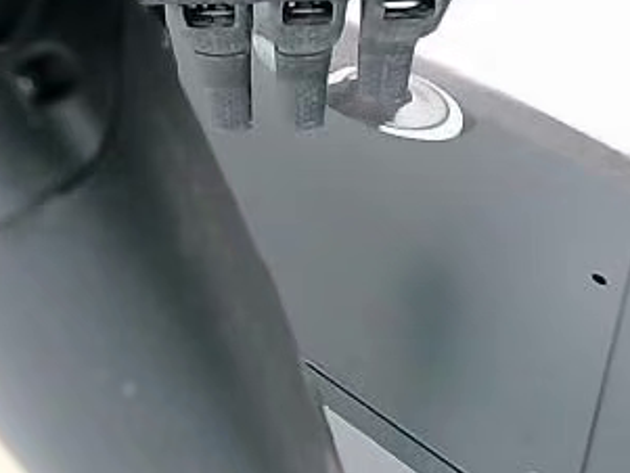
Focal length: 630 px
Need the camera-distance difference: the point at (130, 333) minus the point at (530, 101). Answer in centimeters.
-54.3 cm
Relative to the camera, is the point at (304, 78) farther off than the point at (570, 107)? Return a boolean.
false
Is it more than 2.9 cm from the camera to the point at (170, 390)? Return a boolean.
true
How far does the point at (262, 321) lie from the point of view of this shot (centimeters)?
7.8 cm
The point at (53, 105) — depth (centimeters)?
5.0 cm
